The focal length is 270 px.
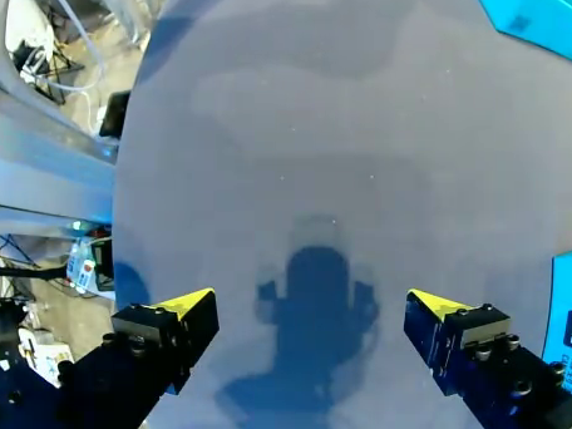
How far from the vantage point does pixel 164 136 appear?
32.9cm

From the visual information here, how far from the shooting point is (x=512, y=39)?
266 mm

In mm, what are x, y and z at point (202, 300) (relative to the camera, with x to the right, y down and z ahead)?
(-35, 36, 102)

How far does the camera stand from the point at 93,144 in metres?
0.580

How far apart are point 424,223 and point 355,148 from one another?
119 mm

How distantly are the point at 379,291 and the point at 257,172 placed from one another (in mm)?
195

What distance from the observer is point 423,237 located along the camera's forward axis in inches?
10.65

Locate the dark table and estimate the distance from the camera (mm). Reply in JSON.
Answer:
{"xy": [334, 104], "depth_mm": 300}

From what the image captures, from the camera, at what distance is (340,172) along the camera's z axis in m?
0.291

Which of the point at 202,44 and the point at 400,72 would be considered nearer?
the point at 400,72

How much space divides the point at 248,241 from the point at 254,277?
0.137ft

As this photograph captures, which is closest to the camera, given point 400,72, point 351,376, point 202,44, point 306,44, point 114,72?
point 351,376

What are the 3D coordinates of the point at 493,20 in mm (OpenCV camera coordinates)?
(374, -355, 269)

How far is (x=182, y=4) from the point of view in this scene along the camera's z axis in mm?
362

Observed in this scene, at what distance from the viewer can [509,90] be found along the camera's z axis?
0.263m

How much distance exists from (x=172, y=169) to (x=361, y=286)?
0.897ft

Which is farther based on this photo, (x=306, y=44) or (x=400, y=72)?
(x=306, y=44)

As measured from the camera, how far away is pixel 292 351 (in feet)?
0.917
